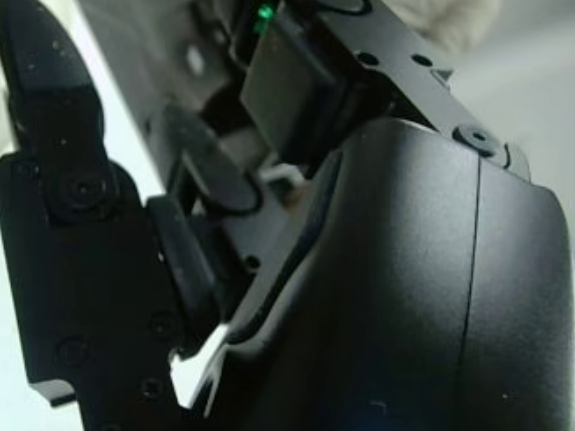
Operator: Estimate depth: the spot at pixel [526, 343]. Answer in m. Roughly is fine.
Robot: Roughly 0.07 meters.
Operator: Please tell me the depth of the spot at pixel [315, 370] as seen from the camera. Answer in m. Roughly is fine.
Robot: Close to 0.06 meters.
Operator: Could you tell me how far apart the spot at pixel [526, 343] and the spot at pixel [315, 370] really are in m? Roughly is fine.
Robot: 0.03 meters
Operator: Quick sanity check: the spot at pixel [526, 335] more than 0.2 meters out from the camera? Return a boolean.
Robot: False
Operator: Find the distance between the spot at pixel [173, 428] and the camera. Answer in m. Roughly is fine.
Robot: 0.07 meters, roughly.
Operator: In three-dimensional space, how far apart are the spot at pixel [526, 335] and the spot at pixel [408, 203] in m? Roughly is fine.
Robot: Around 0.02 meters.
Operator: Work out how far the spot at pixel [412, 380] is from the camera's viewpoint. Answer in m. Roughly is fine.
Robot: Its depth is about 0.06 meters.
